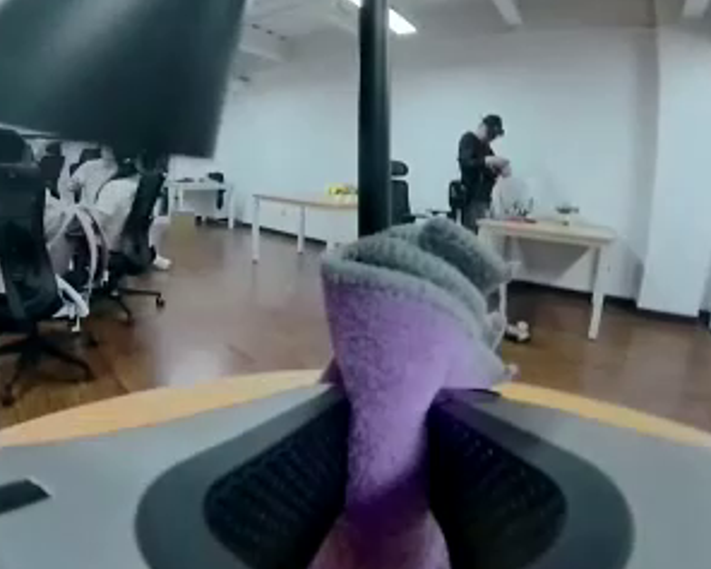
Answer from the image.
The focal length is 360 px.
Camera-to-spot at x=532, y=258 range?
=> 3.19 m.
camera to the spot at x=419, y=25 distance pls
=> 3.17 m.
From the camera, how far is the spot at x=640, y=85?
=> 2.17 m.
